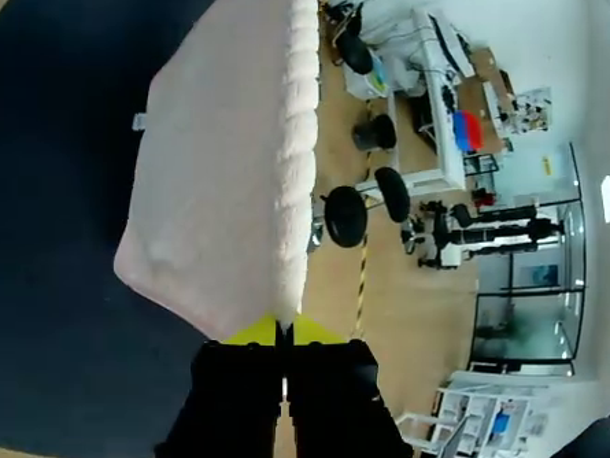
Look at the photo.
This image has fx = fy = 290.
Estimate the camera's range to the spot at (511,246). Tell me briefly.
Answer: From the lens, the spot at (511,246) is about 198.0 cm away.
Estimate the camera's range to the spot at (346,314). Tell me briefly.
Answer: From the lens, the spot at (346,314) is about 181.1 cm away.
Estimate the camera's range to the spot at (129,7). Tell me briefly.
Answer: From the lens, the spot at (129,7) is about 38.2 cm away.
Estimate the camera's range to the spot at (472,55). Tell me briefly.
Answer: From the lens, the spot at (472,55) is about 191.8 cm away.
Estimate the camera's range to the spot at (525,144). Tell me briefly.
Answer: From the lens, the spot at (525,144) is about 312.2 cm away.
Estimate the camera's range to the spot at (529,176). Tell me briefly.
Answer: From the lens, the spot at (529,176) is about 317.0 cm away.
